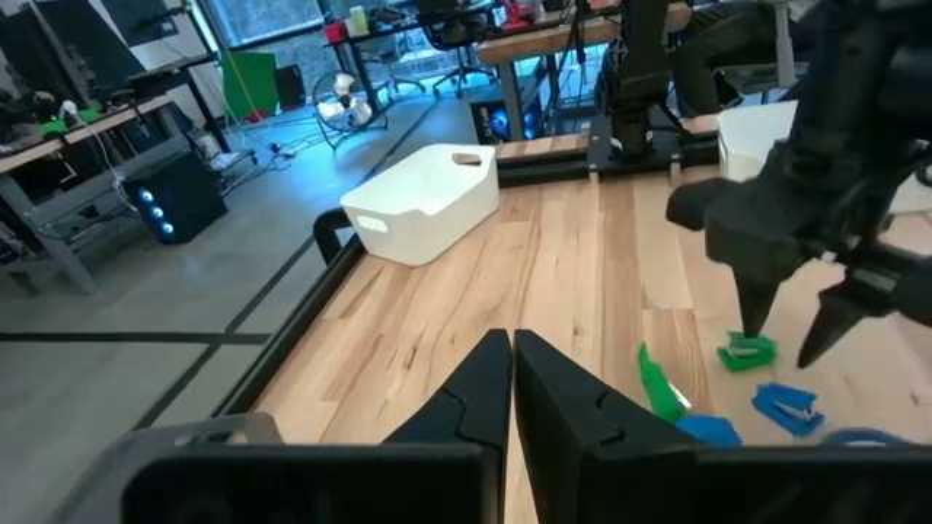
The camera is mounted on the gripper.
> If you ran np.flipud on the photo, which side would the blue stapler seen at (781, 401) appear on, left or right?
right
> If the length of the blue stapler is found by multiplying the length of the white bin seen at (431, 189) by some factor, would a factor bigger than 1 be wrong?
yes
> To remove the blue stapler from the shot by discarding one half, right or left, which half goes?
right
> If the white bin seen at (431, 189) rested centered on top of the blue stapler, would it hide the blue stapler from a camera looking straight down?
yes
